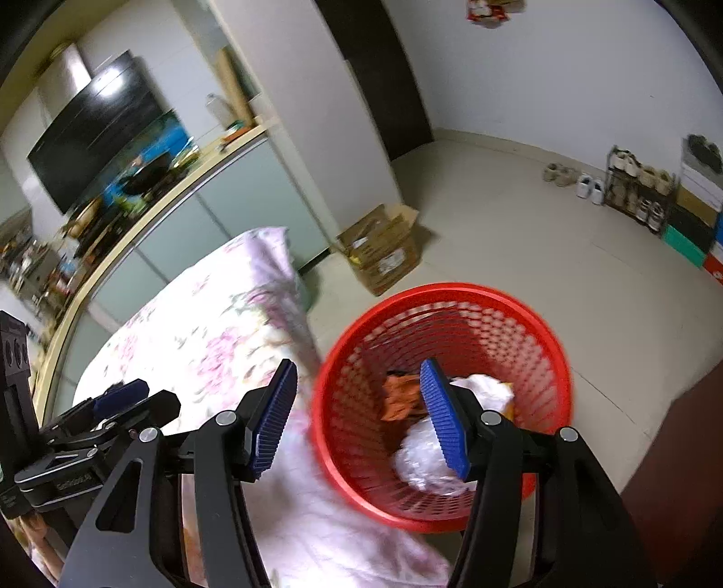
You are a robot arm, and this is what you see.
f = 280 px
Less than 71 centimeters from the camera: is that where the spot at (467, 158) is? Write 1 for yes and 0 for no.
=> 0
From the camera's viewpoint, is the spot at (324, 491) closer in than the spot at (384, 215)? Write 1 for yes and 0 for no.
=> 1
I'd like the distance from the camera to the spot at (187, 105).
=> Approx. 106.0 centimeters.
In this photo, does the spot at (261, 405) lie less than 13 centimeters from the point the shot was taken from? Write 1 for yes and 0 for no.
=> 1
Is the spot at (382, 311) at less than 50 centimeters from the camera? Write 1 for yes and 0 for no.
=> 1
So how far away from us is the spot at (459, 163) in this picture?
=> Approx. 165.4 centimeters.
